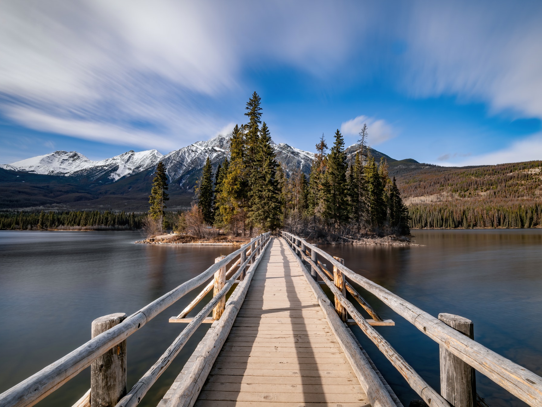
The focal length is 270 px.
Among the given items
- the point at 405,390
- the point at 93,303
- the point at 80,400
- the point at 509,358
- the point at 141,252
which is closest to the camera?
the point at 80,400

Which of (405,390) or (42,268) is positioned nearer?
(405,390)

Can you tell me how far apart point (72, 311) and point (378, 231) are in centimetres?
3980

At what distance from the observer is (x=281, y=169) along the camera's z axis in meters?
46.7

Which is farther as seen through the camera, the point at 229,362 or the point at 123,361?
the point at 229,362

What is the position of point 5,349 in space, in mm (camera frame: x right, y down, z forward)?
(-8226, 4545, 8520)

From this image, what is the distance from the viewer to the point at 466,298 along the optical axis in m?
13.0

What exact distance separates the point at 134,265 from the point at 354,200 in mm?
29107

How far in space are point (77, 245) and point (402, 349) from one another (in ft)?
153

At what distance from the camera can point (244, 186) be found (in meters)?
34.4

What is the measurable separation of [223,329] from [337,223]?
119ft

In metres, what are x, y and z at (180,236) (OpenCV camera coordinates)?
(-12.95, 4.72, 38.82)

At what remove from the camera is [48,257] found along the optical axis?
27678mm

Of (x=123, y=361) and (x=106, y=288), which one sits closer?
(x=123, y=361)

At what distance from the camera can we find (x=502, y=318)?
10.4 metres

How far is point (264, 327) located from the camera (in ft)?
15.9

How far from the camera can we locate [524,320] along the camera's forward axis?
10.1 m

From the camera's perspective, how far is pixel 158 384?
632cm

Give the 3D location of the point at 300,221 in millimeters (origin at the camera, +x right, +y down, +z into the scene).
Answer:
(4194, 2601, 37149)

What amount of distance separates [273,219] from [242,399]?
91.6 ft

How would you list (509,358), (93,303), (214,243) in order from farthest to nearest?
(214,243)
(93,303)
(509,358)

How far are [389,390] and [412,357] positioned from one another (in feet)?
19.7

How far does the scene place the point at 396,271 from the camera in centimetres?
1880
